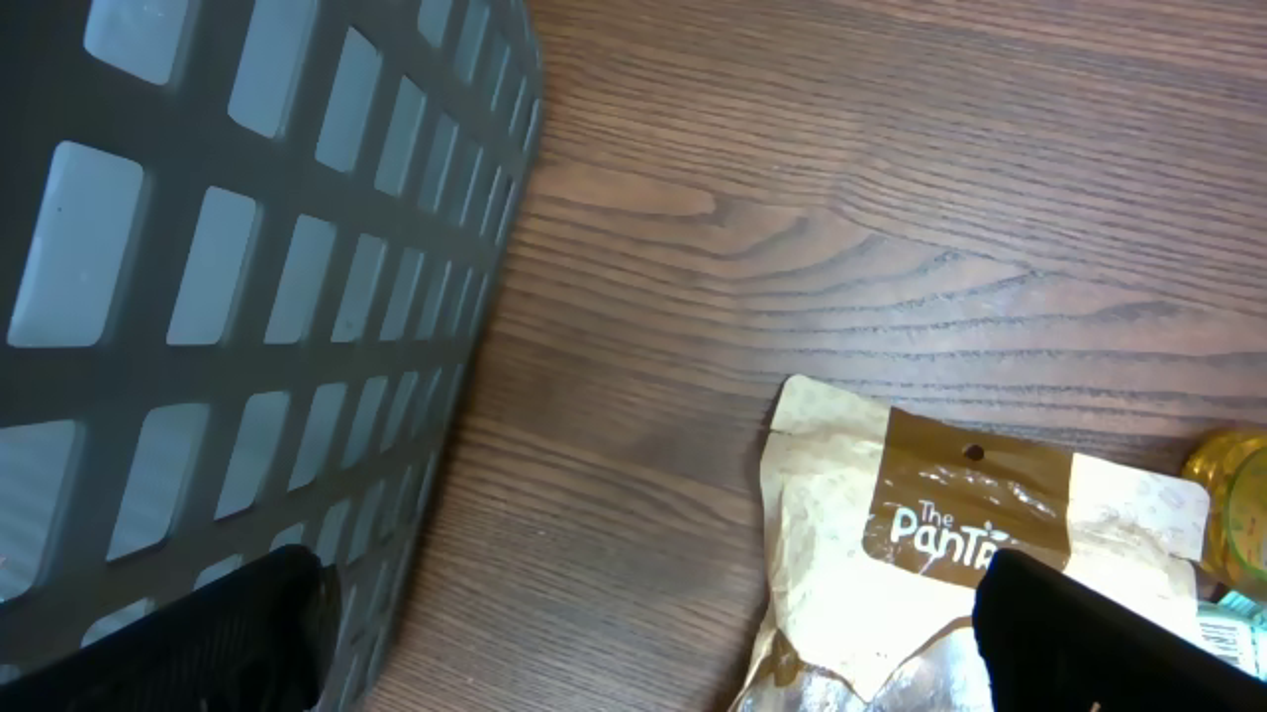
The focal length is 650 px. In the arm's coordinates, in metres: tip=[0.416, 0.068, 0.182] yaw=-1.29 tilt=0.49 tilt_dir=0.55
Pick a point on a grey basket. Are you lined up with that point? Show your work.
Grey basket: at (270, 149)
Spot straight below the gripper: (693, 443)
Gap right in the picture ≈ -0.068 m
Gap up in the picture ≈ 0.071 m
Picture right, in the arm's axes = (cos(yaw), sin(yaw)) = (cos(-1.29), sin(-1.29)) = (0.277, -0.961)
Picture up, in the arm's axes = (-sin(yaw), cos(yaw)) = (0.961, 0.277)
Move = gap right × picture right + gap up × picture up = -0.068 × (0.277, -0.961) + 0.071 × (0.961, 0.277) = (0.049, 0.085) m
New position = tip + move = (0.416, 0.068) + (0.049, 0.085) = (0.465, 0.153) m
Length of the move = √(0.049² + 0.085²) = 0.098 m
Lined up (within 0.02 m)? 0.098 ≥ 0.02, so no
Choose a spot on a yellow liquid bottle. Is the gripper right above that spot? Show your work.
Yellow liquid bottle: at (1224, 465)
Spot straight below the gripper: (693, 443)
Gap right in the picture ≈ 0.193 m
Gap up in the picture ≈ -0.002 m
Picture right, in the arm's axes = (cos(yaw), sin(yaw)) = (cos(-1.29), sin(-1.29)) = (0.277, -0.961)
Picture up, in the arm's axes = (-sin(yaw), cos(yaw)) = (0.961, 0.277)
Move = gap right × picture right + gap up × picture up = 0.193 × (0.277, -0.961) + (-0.002) × (0.961, 0.277) = (0.052, -0.186) m
New position = tip + move = (0.416, 0.068) + (0.052, -0.186) = (0.468, -0.118) m
Length of the move = √(0.052² + (-0.186)²) = 0.193 m
Lined up (within 0.02 m)? 0.193 ≥ 0.02, so no
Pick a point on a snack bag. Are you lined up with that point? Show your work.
Snack bag: at (899, 493)
Spot straight below the gripper: (693, 443)
Gap right in the picture ≈ 0.078 m
Gap up in the picture ≈ -0.014 m
Picture right, in the arm's axes = (cos(yaw), sin(yaw)) = (cos(-1.29), sin(-1.29)) = (0.277, -0.961)
Picture up, in the arm's axes = (-sin(yaw), cos(yaw)) = (0.961, 0.277)
Move = gap right × picture right + gap up × picture up = 0.078 × (0.277, -0.961) + (-0.014) × (0.961, 0.277) = (0.008, -0.079) m
New position = tip + move = (0.416, 0.068) + (0.008, -0.079) = (0.424, -0.011) m
Length of the move = √(0.008² + (-0.079)²) = 0.079 m
Lined up (within 0.02 m)? 0.079 ≥ 0.02, so no
